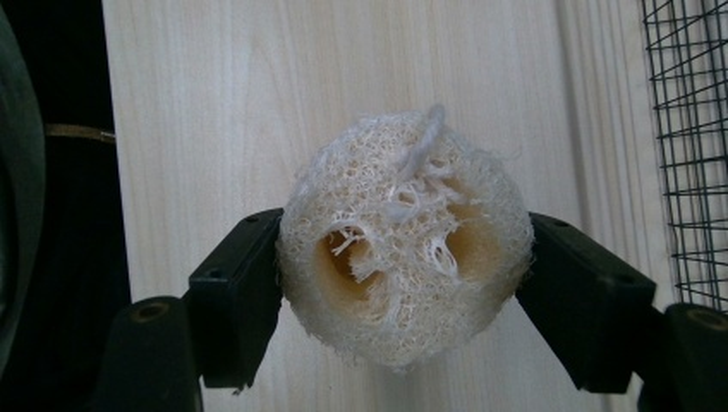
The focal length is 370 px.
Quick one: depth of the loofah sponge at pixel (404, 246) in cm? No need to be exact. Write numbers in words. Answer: Seven centimetres.
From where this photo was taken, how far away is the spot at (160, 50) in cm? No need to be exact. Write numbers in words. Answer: Seventeen centimetres.
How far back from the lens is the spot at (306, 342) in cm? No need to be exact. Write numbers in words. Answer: Seventeen centimetres.
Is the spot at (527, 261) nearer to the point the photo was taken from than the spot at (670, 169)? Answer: Yes.
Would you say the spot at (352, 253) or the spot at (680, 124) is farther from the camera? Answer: The spot at (680, 124).
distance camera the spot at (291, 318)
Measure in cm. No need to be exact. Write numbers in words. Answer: Seventeen centimetres.
